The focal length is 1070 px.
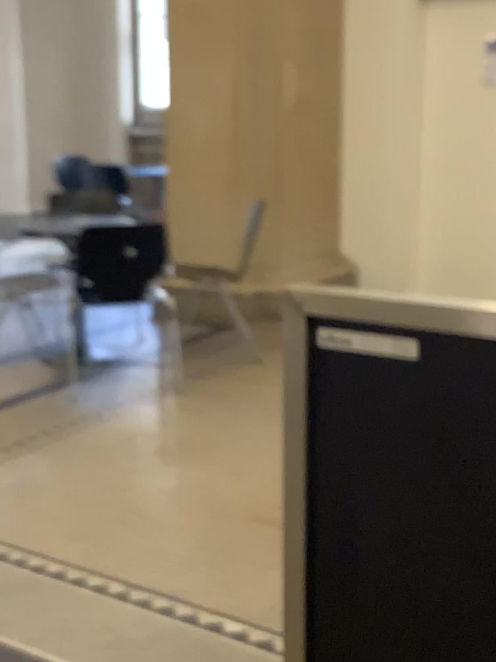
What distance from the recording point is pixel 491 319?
110cm

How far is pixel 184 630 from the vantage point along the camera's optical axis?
2831 mm

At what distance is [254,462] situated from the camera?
4.07 m

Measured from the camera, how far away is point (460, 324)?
44.2 inches

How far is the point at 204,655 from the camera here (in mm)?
2704

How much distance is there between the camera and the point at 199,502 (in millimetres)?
3701

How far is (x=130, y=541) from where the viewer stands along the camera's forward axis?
11.1 feet

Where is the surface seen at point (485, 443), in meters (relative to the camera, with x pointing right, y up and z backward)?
(0.25, -0.12, -1.14)

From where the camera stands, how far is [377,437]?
3.95 feet

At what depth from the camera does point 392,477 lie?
121 cm
